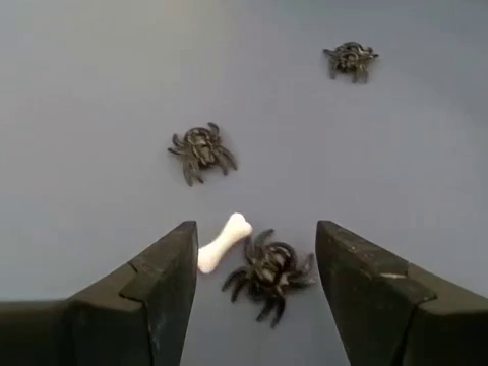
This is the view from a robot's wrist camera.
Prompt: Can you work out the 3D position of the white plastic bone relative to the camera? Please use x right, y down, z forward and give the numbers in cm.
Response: (0.3, 1.8, 12.3)

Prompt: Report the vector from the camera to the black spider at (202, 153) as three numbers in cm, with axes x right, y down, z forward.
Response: (-1.1, -1.2, 14.4)

